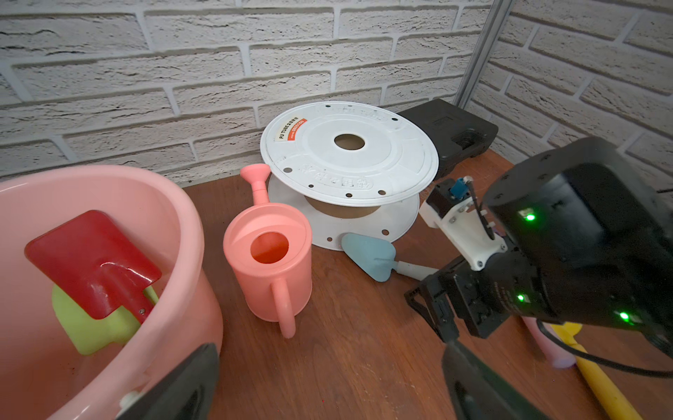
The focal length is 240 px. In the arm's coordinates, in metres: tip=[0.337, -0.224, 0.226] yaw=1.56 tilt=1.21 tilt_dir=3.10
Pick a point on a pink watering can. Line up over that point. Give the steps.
Pink watering can: at (267, 235)
Going straight down, the gripper lands at: (314, 411)
Error right in the image ~ -0.062 m
Error up in the image ~ 0.136 m
Image right, in the arm's axes = (cos(yaw), sin(yaw)) = (cos(1.56), sin(1.56)) = (0.011, 1.000)
Image up, in the arm's axes = (-sin(yaw), cos(yaw)) = (-1.000, 0.011)
Move = error right * image right + error up * image up = -0.062 * (0.011, 1.000) + 0.136 * (-1.000, 0.011) = (-0.137, -0.061) m
Target = tip + move = (0.337, -0.224) + (-0.137, -0.061) = (0.200, -0.285) m
Length of the move = sqrt((-0.137)**2 + (-0.061)**2) = 0.150 m
Already lined up (within 0.02 m)? 0.150 >= 0.02, so no
